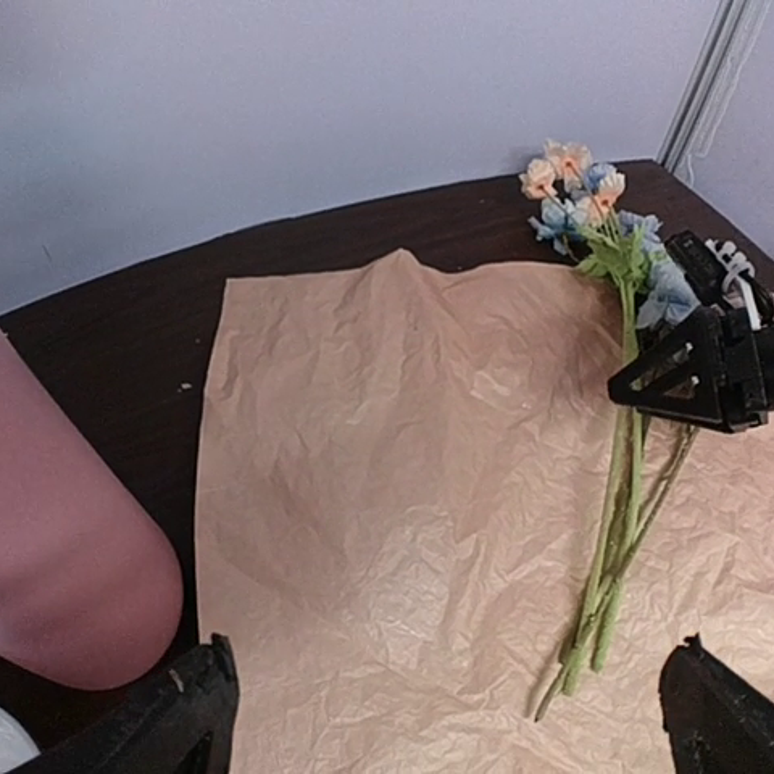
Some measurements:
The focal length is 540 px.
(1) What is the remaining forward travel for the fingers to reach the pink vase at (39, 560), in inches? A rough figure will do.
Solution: The pink vase at (39, 560) is 2 inches ahead.
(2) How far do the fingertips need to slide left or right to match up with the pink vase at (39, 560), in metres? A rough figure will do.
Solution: 0.16 metres to the left, approximately.
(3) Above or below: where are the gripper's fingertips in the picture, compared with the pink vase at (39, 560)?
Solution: In the picture, the gripper's fingertips are below the pink vase at (39, 560).
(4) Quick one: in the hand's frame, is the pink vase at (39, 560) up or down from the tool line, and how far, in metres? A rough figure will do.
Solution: It's 0.04 metres down in the gripper's frame.
